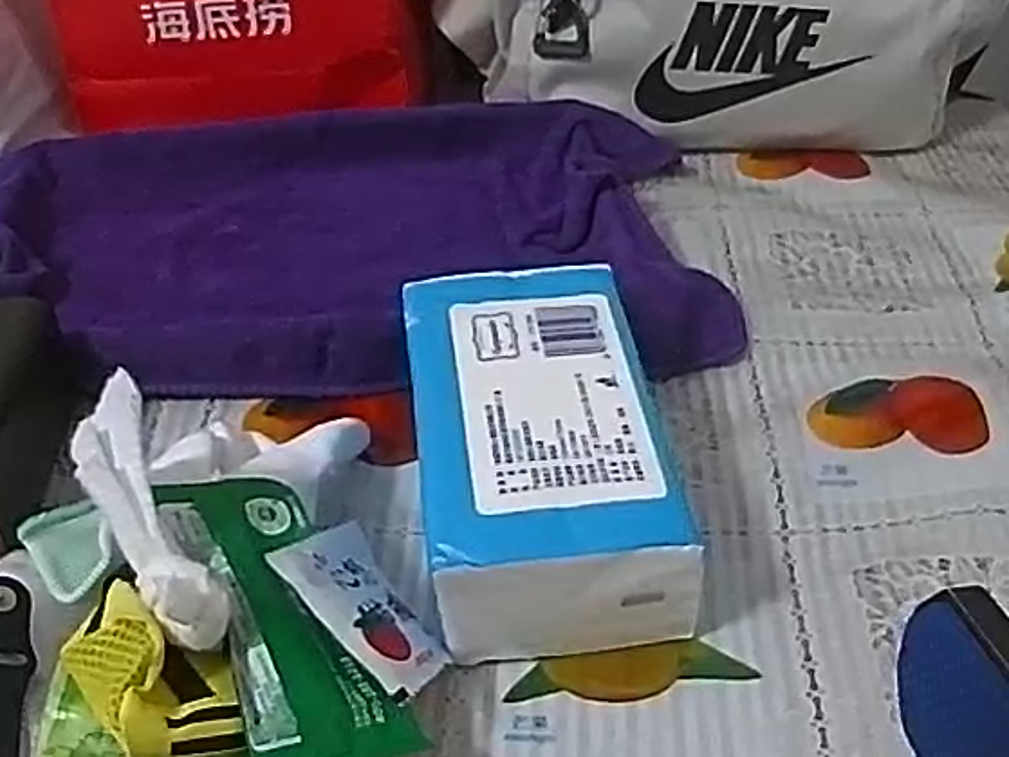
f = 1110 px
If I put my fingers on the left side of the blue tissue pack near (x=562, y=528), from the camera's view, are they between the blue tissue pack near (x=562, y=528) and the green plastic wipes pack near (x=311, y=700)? Yes
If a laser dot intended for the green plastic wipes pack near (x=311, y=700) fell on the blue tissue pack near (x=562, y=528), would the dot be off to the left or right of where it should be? Right
